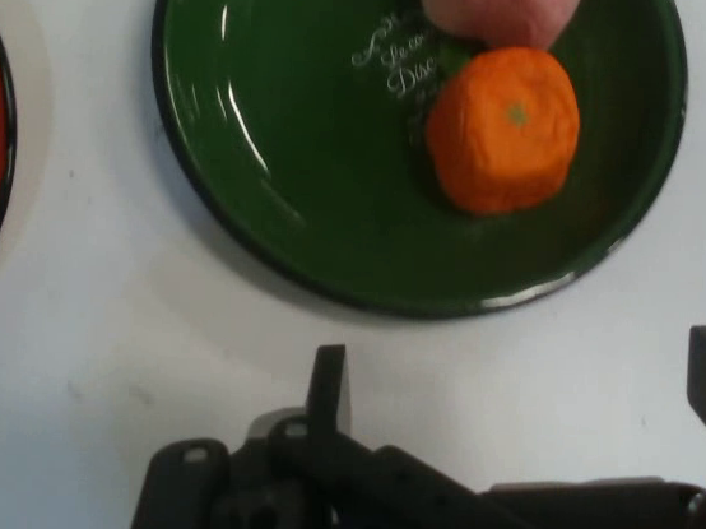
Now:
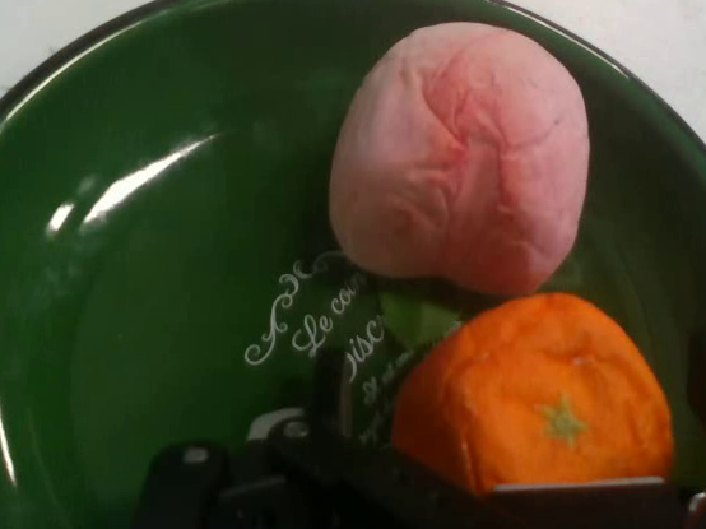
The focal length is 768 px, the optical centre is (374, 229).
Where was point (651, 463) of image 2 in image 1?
[559, 147]
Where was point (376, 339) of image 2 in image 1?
[430, 69]
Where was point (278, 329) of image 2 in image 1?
[374, 48]
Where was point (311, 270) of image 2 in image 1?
[401, 18]
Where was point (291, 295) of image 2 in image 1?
[386, 30]
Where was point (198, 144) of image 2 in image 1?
out of view
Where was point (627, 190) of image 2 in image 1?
[615, 11]
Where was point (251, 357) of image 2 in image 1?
[355, 60]
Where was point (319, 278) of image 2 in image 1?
[405, 24]
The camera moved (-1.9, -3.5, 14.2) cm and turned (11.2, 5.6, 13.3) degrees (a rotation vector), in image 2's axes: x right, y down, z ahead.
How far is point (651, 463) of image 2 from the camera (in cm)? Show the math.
Match in image 1: (559, 147)
Lens distortion: small
Corrected for the turn = (559, 147) rotated by (-11.2, -5.6, -13.3) degrees = (475, 266)
Disparity in y = 266 - 463 = -197 px
Pixels from centre = 266 - 229 = 37 px
Depth = (focal length * move down - pixels from centre * move ahead) / disparity = (768 * (-3.5) - 37 * 14.2) / (-197) = (-2688 - 525.4) / (-197) = -3213.4 / (-197) = 16.3 cm
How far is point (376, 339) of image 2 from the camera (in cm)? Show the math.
Match in image 1: (430, 69)
Lens distortion: small
Corrected for the turn = (430, 69) rotated by (-11.2, -5.6, -13.3) degrees = (335, 220)
Disparity in y = 220 - 339 = -119 px
Pixels from centre = 220 - 229 = -9 px
Depth = (focal length * move down - pixels from centre * move ahead) / disparity = (768 * (-3.5) - (-9) * 14.2) / (-119) = (-2688 - (-127.8)) / (-119) = -2560.2 / (-119) = 21.5 cm
